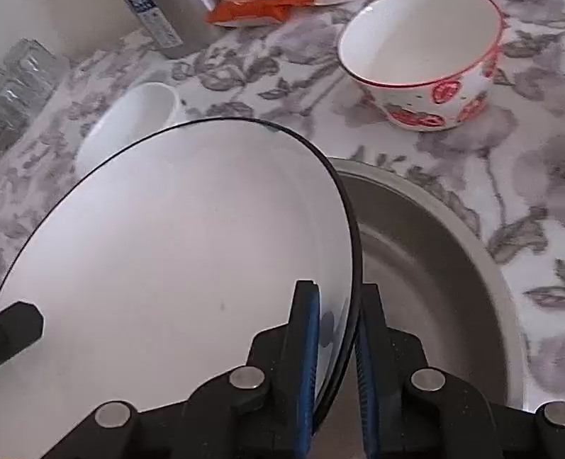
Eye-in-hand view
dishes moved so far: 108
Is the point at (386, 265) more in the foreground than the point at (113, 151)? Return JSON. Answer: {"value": true}
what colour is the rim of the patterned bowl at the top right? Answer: Red
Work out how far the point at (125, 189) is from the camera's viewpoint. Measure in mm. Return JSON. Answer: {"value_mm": 197}
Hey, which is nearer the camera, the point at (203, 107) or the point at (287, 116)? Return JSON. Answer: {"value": "point at (287, 116)"}
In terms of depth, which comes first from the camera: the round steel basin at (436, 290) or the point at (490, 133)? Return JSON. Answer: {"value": "round steel basin at (436, 290)"}
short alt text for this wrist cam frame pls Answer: Gripper holding a white plate over a metal basin
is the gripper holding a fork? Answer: No, a plate
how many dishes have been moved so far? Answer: 108 dishes have been moved so far.
